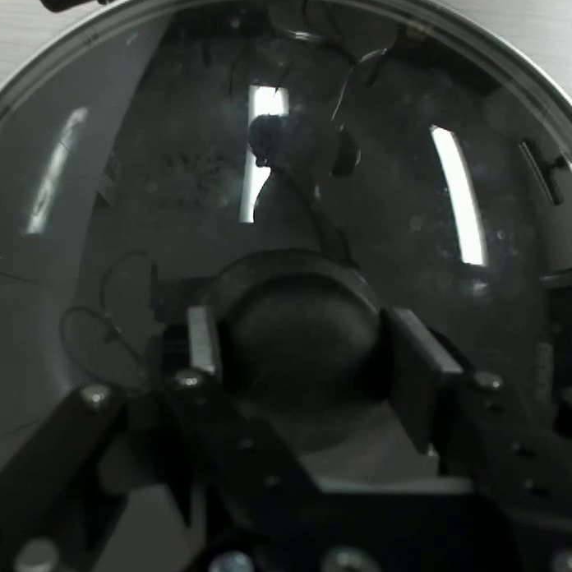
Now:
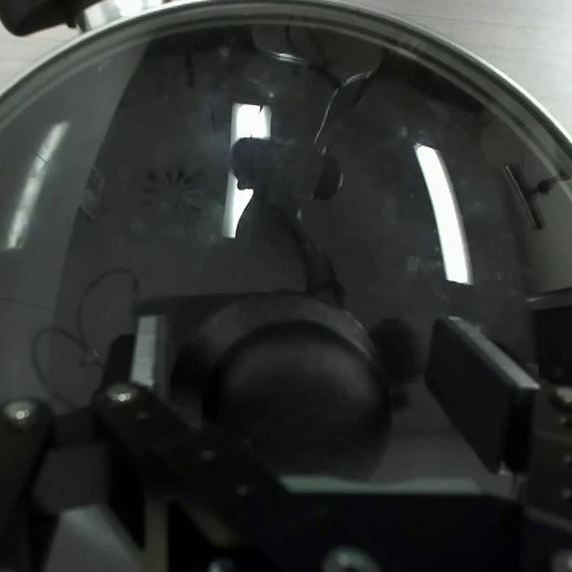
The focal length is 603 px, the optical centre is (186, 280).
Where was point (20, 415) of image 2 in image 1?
on the gripper
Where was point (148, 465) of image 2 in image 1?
on the gripper
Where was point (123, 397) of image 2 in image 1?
on the gripper
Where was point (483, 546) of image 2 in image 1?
on the gripper
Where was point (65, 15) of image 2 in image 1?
out of view
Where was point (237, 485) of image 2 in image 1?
on the gripper
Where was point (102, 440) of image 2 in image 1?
on the gripper
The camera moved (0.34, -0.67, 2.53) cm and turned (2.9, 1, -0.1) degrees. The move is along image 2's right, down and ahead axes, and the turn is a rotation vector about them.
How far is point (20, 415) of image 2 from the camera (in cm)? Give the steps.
Match in image 1: it moves with the camera, so can't triangulate
Depth by eye ≈ 10.9 cm
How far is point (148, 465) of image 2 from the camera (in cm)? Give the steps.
Match in image 1: it moves with the camera, so can't triangulate
Depth by eye ≈ 9.7 cm
